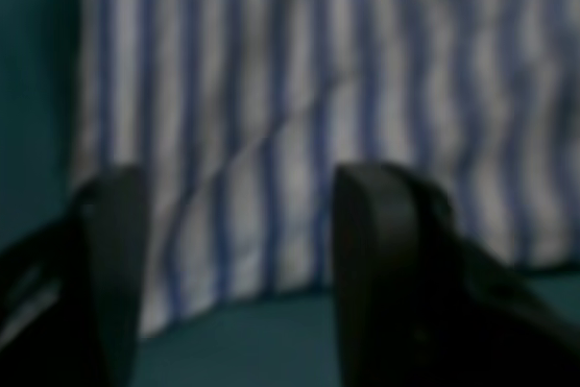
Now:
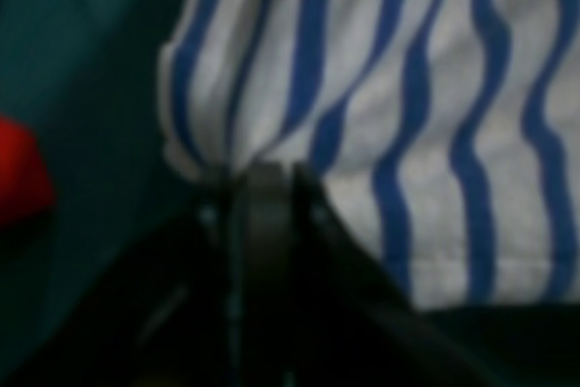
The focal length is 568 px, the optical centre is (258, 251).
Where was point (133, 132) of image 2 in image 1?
[63, 190]
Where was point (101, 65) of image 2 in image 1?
[34, 129]
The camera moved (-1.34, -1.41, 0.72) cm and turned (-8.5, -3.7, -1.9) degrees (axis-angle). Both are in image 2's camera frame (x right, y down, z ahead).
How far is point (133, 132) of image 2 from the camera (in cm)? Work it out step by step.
In image 1: (63, 190)
Lens distortion: small
Without the rotation = (63, 190) rotated by (8.5, 3.7, 1.9) degrees = (102, 99)
Shift in y = 99 - 132 = -33 px
Pixels from centre = 99 - 251 = -152 px
Depth = (focal length * move down - pixels from centre * move ahead) / shift = (568 * (-1.41) - (-152) * 0.72) / (-33) = (-800.88 - (-109.44)) / (-33) = -691.44 / (-33) = 21.0 cm
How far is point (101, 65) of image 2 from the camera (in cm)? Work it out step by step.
In image 1: (34, 129)
Lens distortion: small
Without the rotation = (34, 129) rotated by (8.5, 3.7, 1.9) degrees = (72, 34)
Shift in y = 34 - 65 = -31 px
Pixels from centre = 34 - 251 = -217 px
Depth = (focal length * move down - pixels from centre * move ahead) / shift = (568 * (-1.41) - (-217) * 0.72) / (-31) = (-800.88 - (-156.24)) / (-31) = -644.64 / (-31) = 20.8 cm
